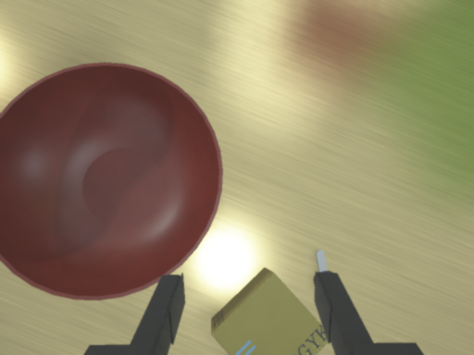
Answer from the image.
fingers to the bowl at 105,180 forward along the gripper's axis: 6.2 inches
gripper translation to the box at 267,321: 0.6 inches right; 3.1 inches down; 3.0 inches forward
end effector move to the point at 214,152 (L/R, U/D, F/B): 1.1 inches left; 2.0 inches up; 4.9 inches forward
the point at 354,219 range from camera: 13.4 inches
